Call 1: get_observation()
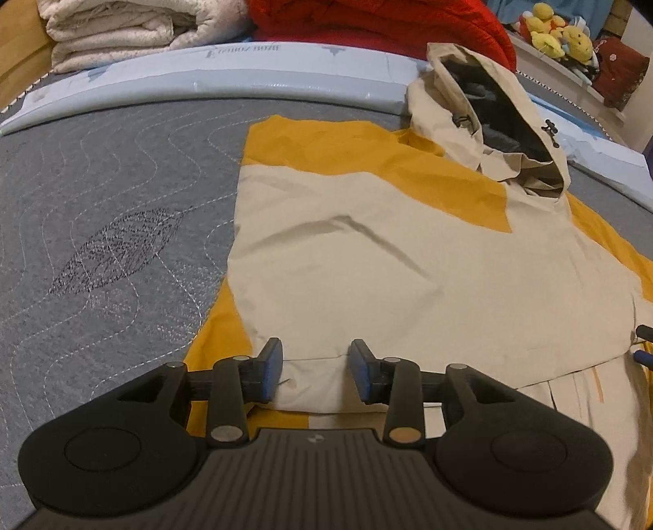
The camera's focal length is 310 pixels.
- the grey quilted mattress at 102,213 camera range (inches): 9.4
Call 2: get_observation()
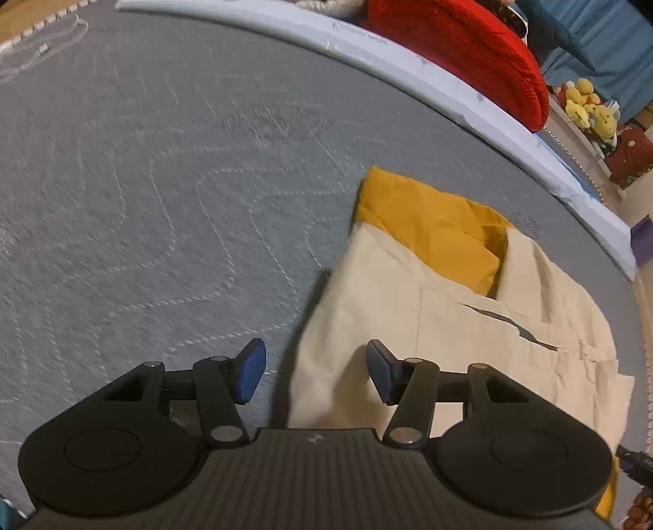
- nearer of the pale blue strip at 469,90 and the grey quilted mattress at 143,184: grey quilted mattress
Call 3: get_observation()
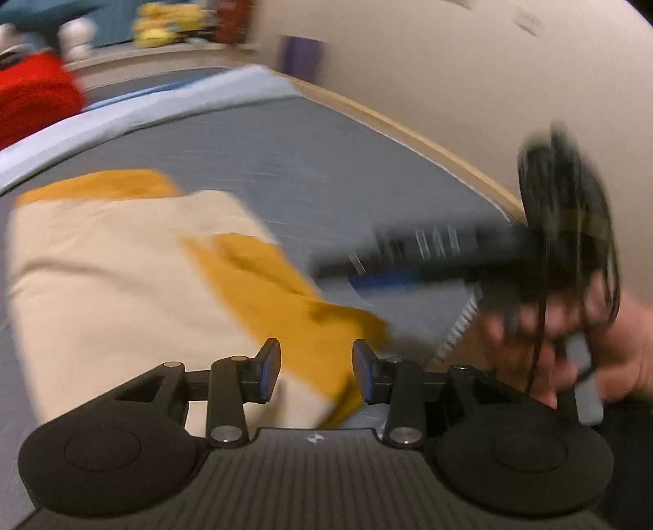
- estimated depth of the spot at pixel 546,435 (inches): 1.9
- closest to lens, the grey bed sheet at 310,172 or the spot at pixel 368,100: grey bed sheet at 310,172
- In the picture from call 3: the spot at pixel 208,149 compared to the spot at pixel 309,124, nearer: spot at pixel 208,149
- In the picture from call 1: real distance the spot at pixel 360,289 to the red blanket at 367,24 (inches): 20.6
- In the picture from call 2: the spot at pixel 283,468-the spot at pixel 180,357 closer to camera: spot at pixel 283,468
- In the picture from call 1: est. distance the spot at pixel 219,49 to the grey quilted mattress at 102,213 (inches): 14.3
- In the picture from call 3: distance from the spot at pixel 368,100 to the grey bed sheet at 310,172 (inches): 35.4
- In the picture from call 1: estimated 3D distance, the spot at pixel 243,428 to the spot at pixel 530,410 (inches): 2.9
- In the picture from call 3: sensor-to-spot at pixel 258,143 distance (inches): 25.6
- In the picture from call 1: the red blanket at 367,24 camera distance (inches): 16.4
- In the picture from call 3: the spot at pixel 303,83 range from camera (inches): 40.8
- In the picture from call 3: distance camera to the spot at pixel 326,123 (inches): 33.8
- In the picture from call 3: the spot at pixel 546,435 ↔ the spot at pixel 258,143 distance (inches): 28.3
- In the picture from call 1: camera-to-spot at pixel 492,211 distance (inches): 10.7
